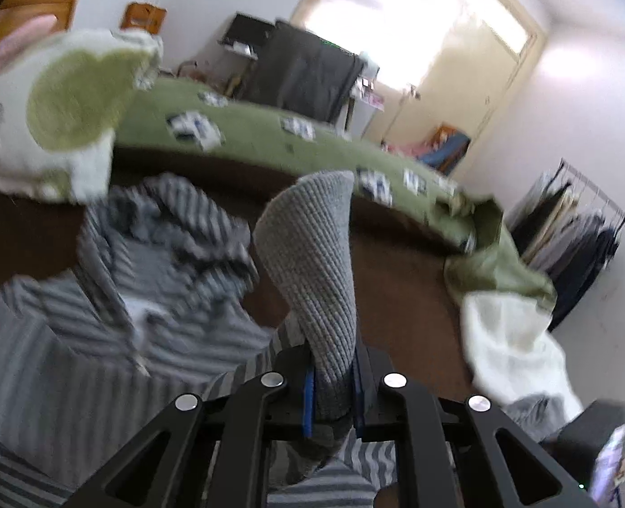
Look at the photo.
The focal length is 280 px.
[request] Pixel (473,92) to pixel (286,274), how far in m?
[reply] approx. 2.54 m
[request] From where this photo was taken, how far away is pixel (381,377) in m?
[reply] approx. 0.08 m
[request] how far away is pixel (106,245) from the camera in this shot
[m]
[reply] approx. 0.29 m
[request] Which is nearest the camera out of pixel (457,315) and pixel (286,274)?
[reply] pixel (286,274)
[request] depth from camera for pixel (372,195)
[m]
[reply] approx. 0.56 m
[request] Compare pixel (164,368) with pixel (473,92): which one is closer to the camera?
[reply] pixel (164,368)
